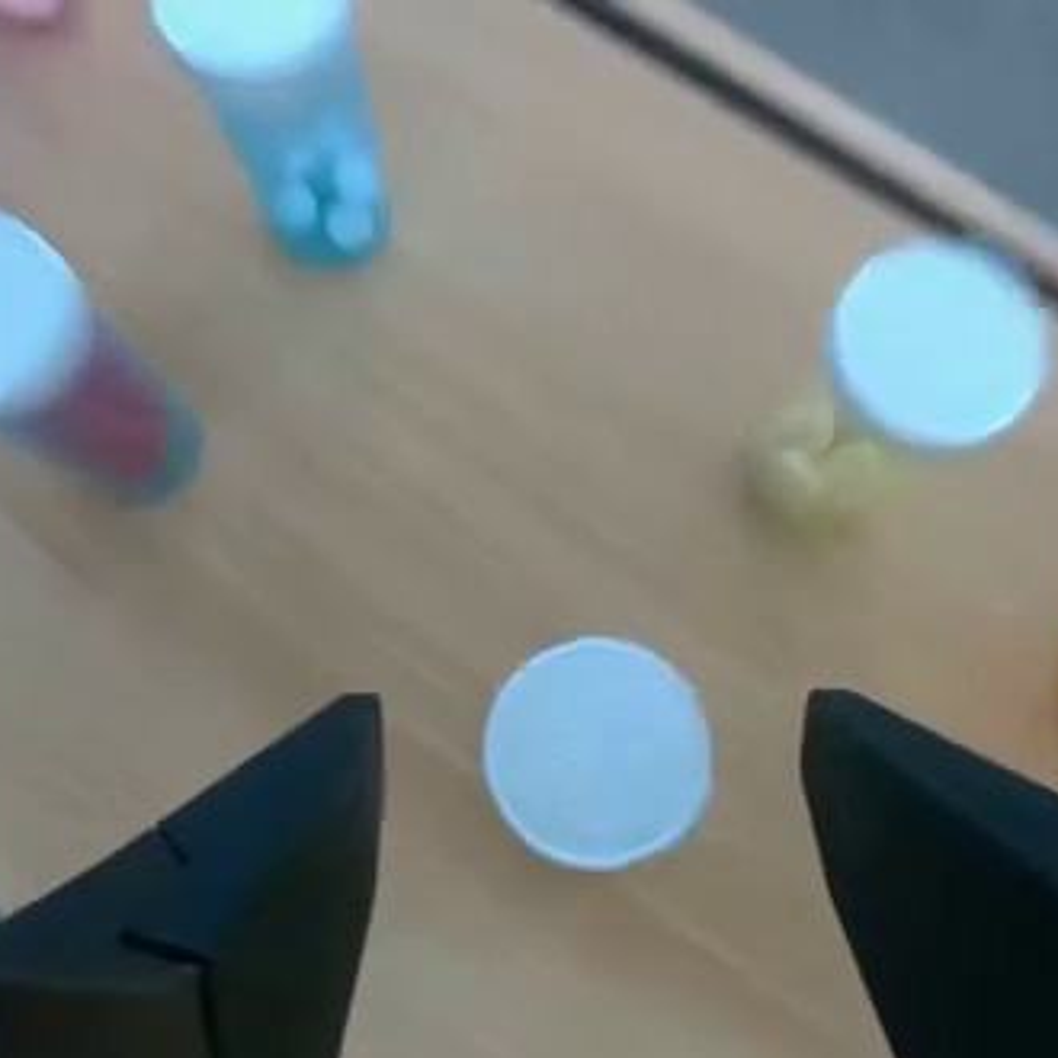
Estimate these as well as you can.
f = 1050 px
After swapping the white cap at (594, 732) with the bottle at (264, 49), is the bottle at (264, 49) on the left or right side of the white cap at (594, 732), as seen by the camera?
A: left
B: right
Answer: B
When the white cap at (594, 732) and the bottle at (264, 49) are slid together sideways, which edge of the bottle at (264, 49) makes contact, left or right?
A: right
B: left
Answer: A
